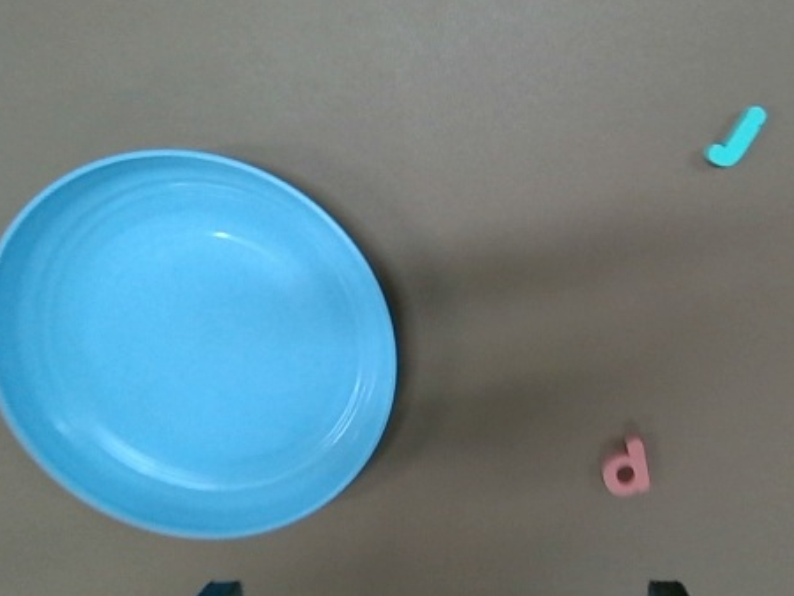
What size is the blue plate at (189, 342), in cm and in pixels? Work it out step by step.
True span: about 19.7 cm
Edge pixels: (39, 195), (337, 493)
Span in the image = sqrt((337 - 39)^2 + (493 - 195)^2) = 421 px
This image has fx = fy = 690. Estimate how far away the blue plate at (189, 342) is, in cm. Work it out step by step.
Depth = focal length * true span / span in the image = 690 * 19.7 / 421 = 32.3 cm
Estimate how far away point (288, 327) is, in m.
0.346
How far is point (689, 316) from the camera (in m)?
0.358
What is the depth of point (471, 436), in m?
0.373
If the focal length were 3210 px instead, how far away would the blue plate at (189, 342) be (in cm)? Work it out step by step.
Depth = focal length * true span / span in the image = 3210 * 19.7 / 421 = 150.2 cm
